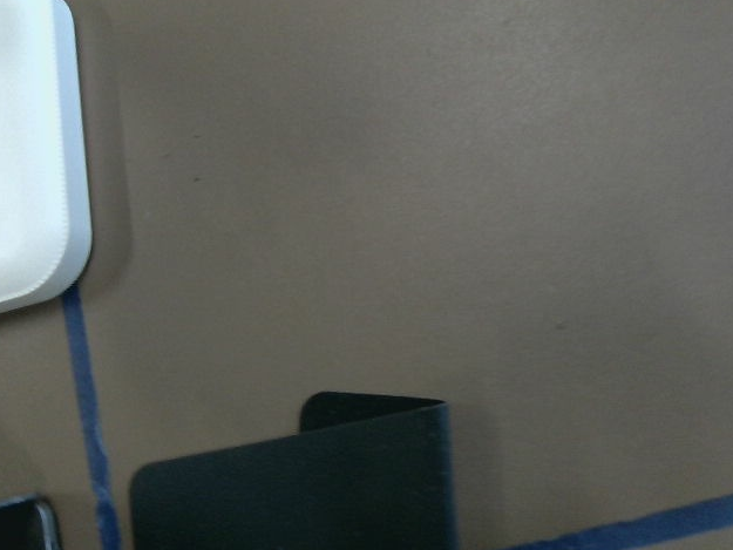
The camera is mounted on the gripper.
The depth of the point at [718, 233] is 19.6 cm.
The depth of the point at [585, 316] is 20.1 cm.
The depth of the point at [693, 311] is 19.4 cm.
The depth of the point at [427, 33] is 23.4 cm.
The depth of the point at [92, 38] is 27.4 cm.
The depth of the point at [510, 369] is 20.4 cm.
